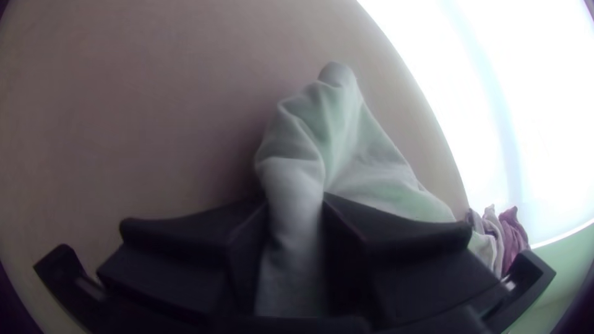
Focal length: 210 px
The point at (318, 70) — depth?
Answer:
About 156 mm.
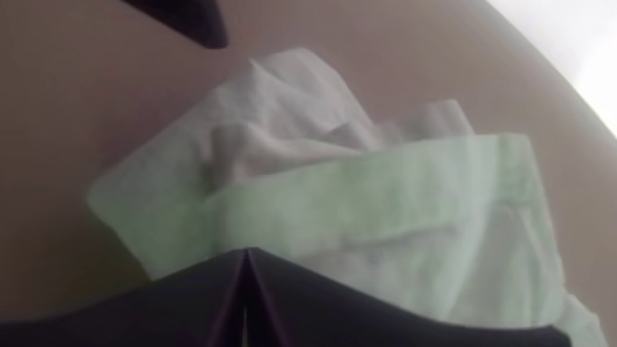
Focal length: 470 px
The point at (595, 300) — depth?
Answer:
About 301 mm.
